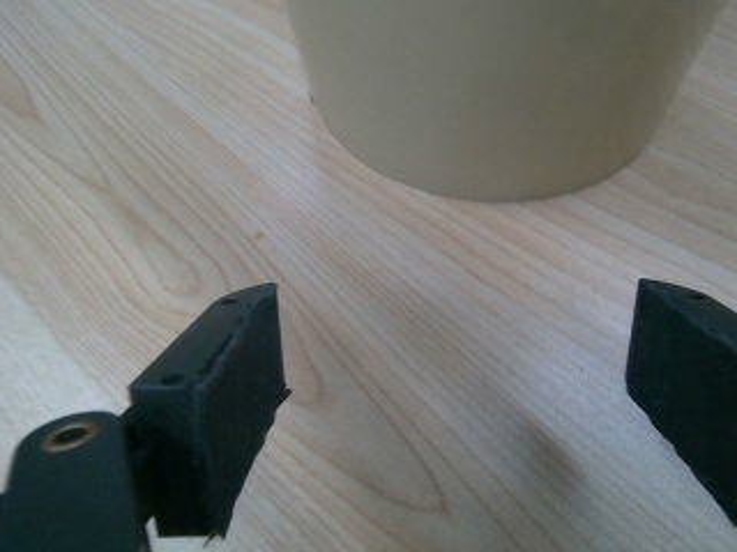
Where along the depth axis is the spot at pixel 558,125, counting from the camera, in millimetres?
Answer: Its depth is about 132 millimetres.
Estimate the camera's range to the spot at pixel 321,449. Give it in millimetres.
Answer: 123 millimetres from the camera.
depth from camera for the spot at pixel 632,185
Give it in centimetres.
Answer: 15.7 centimetres.
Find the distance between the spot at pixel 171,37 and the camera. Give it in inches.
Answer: The depth is 8.4 inches.
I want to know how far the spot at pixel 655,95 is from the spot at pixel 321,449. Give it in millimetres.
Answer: 133 millimetres or so.
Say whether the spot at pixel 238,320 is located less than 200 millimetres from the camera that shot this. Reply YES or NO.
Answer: YES.
